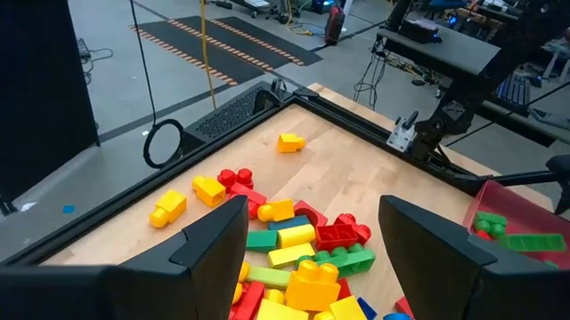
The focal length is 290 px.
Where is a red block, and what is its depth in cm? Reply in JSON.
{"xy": [304, 209], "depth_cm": 50.9}
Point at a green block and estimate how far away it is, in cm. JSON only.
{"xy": [262, 239], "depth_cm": 45.2}
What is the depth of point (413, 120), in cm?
84.2
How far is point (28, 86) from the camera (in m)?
1.15
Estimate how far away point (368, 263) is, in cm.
46.2
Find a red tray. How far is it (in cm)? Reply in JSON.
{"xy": [531, 219], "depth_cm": 63.9}
